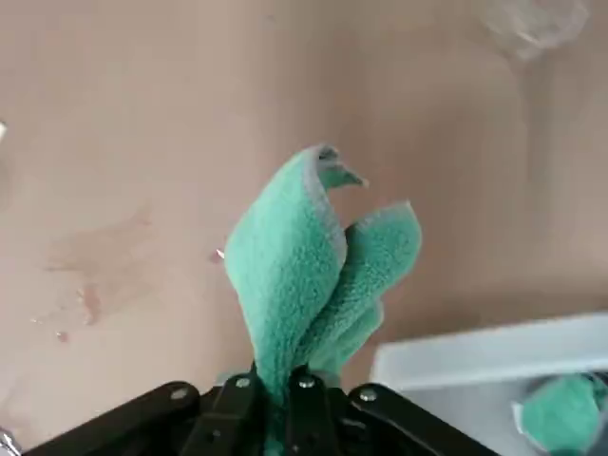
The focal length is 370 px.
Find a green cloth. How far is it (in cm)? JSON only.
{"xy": [309, 277], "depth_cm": 12.2}
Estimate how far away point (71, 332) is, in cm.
52.4
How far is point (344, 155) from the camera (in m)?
0.388
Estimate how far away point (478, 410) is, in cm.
40.4
